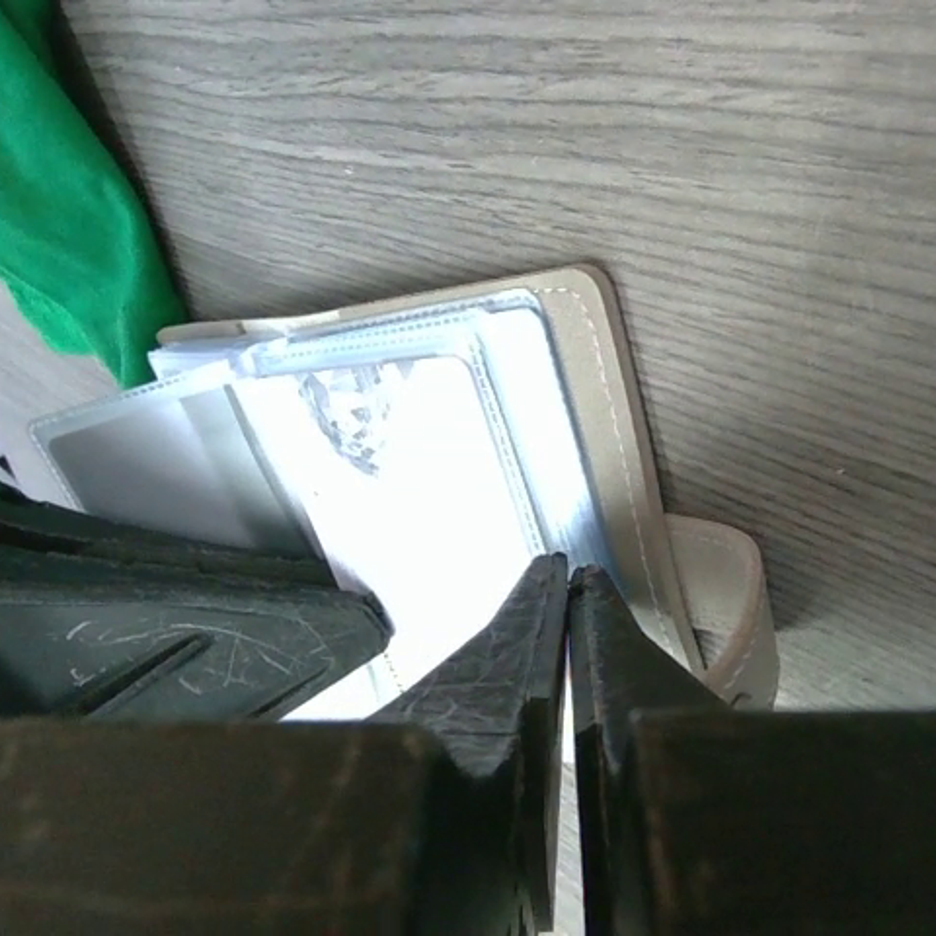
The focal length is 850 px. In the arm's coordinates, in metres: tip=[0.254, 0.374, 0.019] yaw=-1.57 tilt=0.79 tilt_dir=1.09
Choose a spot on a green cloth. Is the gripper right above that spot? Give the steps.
Green cloth: pixel (34, 203)
Going straight down, the gripper lands at: (600, 558)
Offset right in the picture ~ -0.173 m
Offset up in the picture ~ 0.042 m
Picture right, in the arm's axes = (cos(yaw), sin(yaw)) = (cos(-1.57), sin(-1.57)) = (0.001, -1.000)
Picture up, in the arm's axes = (-sin(yaw), cos(yaw)) = (1.000, 0.001)
Move = offset right * picture right + offset up * picture up = -0.173 * (0.001, -1.000) + 0.042 * (1.000, 0.001) = (0.042, 0.173) m
Target = tip + move = (0.254, 0.374) + (0.042, 0.173) = (0.296, 0.547) m
Distance to move = sqrt(0.042**2 + 0.173**2) = 0.178 m
Lined up (within 0.02 m)? 0.178 >= 0.02, so no
